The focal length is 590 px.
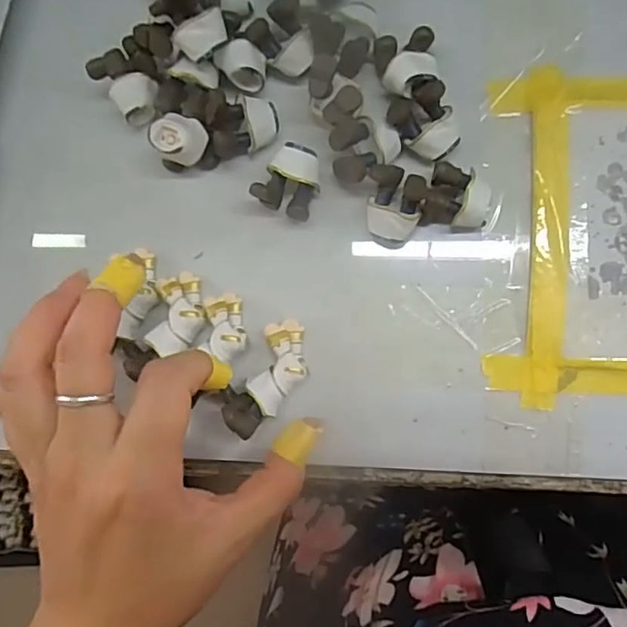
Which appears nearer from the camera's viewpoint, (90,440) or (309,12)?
(90,440)

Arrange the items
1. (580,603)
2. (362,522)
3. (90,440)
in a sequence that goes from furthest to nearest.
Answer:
(362,522) → (580,603) → (90,440)

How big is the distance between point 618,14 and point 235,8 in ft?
0.540

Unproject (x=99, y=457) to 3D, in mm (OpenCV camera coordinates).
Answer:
(-70, 48, 201)

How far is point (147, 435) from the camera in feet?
0.651

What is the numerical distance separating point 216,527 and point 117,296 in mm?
90

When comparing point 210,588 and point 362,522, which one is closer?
point 210,588

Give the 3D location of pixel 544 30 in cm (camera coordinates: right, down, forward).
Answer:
(10.1, -12.3, 25.2)

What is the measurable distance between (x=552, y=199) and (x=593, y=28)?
0.077 m

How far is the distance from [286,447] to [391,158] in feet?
0.417

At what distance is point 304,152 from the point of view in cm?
25.1

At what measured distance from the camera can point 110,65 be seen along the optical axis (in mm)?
263

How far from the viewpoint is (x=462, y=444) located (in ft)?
0.824

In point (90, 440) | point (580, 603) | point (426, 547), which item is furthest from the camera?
point (426, 547)

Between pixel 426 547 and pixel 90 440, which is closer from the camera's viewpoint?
pixel 90 440

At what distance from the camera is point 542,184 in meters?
0.247

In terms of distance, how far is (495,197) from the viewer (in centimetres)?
25.2

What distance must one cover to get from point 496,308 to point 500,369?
2.7cm

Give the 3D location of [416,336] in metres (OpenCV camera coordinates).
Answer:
(0.046, 0.010, 0.257)

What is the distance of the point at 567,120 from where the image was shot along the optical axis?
0.807 ft

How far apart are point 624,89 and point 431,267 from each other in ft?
0.364

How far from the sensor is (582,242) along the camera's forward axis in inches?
9.54

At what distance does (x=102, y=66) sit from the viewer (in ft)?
0.864
